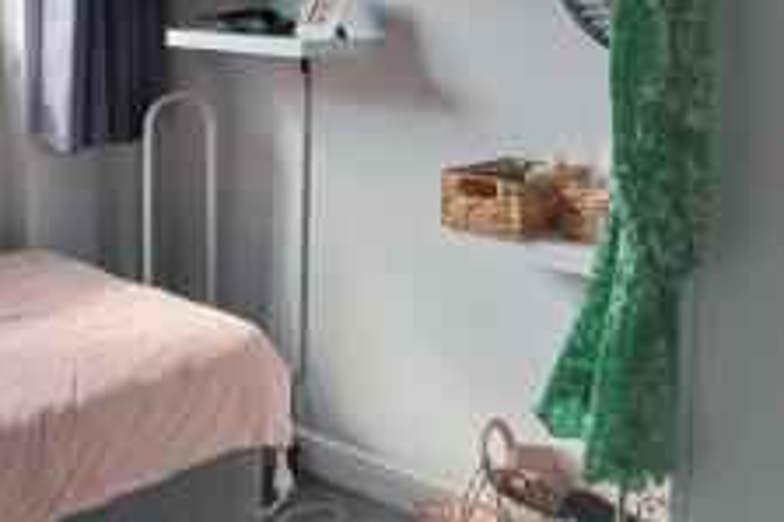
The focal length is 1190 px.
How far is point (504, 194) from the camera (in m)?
2.473
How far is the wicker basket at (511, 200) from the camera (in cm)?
253.8
